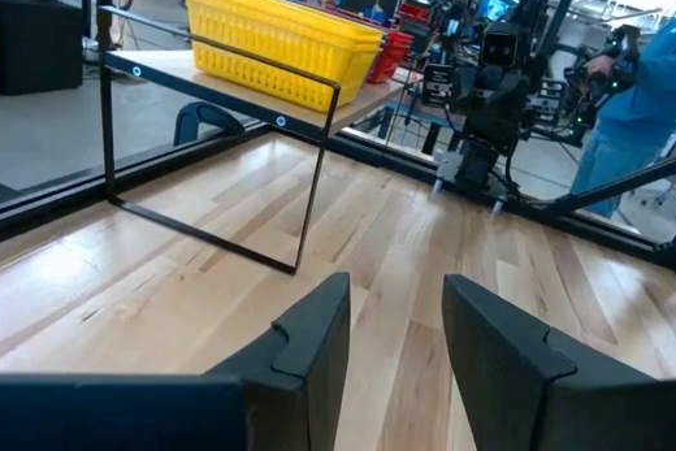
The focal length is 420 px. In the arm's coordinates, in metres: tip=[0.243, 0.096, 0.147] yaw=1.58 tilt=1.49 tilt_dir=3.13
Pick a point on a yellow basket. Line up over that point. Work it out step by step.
Yellow basket: pixel (251, 21)
Going straight down, the gripper lands: below the picture
Error right in the picture ≈ -0.115 m
Error up in the picture ≈ 0.274 m
Picture right, in the arm's axes = (cos(yaw), sin(yaw)) = (cos(1.58), sin(1.58)) = (-0.009, 1.000)
Picture up, in the arm's axes = (-sin(yaw), cos(yaw)) = (-1.000, -0.009)
Move = error right × picture right + error up × picture up = -0.115 × (-0.009, 1.000) + 0.274 × (-1.000, -0.009) = (-0.273, -0.117) m
Goal = tip + move = (0.243, 0.096) + (-0.273, -0.117) = (-0.030, -0.021) m
Distance to move = √((-0.273)² + (-0.117)²) = 0.297 m
Lined up before moving (within 0.02 m)? 0.297 ≥ 0.02, so no
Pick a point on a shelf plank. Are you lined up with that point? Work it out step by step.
Shelf plank: pixel (173, 63)
Going straight down, the gripper lands: below the picture
Error right in the picture ≈ -0.180 m
Error up in the picture ≈ 0.294 m
Picture right, in the arm's axes = (cos(yaw), sin(yaw)) = (cos(1.58), sin(1.58)) = (-0.009, 1.000)
Picture up, in the arm's axes = (-sin(yaw), cos(yaw)) = (-1.000, -0.009)
Move = error right × picture right + error up × picture up = -0.180 × (-0.009, 1.000) + 0.294 × (-1.000, -0.009) = (-0.292, -0.183) m
Goal = tip + move = (0.243, 0.096) + (-0.292, -0.183) = (-0.049, -0.087) m
Distance to move = √((-0.292)² + (-0.183)²) = 0.345 m
Lined up (within 0.02 m)? 0.345 ≥ 0.02, so no
